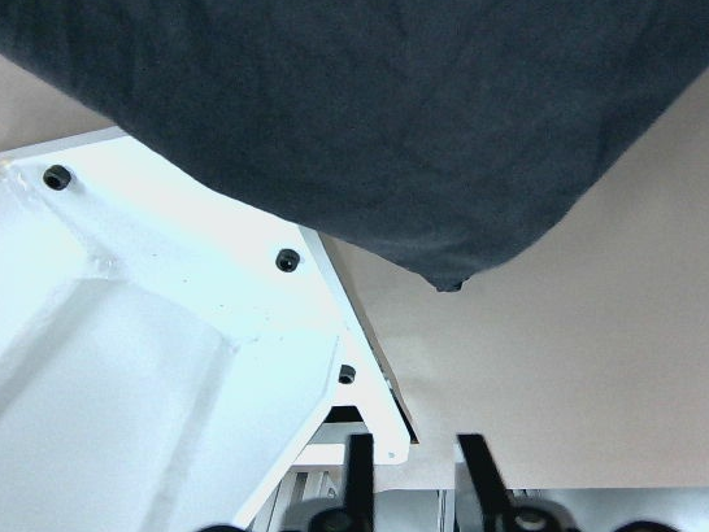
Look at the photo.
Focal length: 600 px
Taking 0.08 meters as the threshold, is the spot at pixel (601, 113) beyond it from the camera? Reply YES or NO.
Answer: YES
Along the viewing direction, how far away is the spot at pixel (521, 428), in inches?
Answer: 15.1
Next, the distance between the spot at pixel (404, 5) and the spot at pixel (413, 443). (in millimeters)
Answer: 306
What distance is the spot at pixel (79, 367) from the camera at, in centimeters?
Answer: 30.7
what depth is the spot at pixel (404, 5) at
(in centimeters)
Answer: 18.9
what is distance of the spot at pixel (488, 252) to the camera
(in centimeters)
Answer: 24.9
